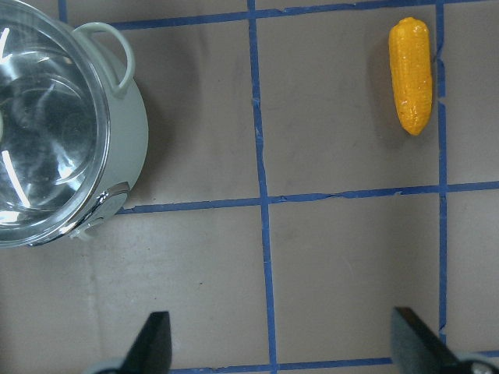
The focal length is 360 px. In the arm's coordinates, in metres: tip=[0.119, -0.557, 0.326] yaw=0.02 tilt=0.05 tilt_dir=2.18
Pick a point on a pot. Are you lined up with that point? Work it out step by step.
Pot: at (73, 120)
Going straight down, the gripper lands at: (267, 217)
Gap right in the image ≈ -0.232 m
Gap up in the image ≈ 0.129 m
Image right, in the arm's axes = (cos(yaw), sin(yaw)) = (cos(0.02), sin(0.02)) = (1.000, 0.020)
Image up, in the arm's axes = (-sin(yaw), cos(yaw)) = (-0.020, 1.000)
Move = gap right × image right + gap up × image up = -0.232 × (1.000, 0.020) + 0.129 × (-0.020, 1.000) = (-0.235, 0.124) m
New position = tip + move = (0.119, -0.557) + (-0.235, 0.124) = (-0.116, -0.433) m
Length of the move = √((-0.235)² + 0.124²) = 0.266 m
Lined up (within 0.02 m)? 0.266 ≥ 0.02, so no
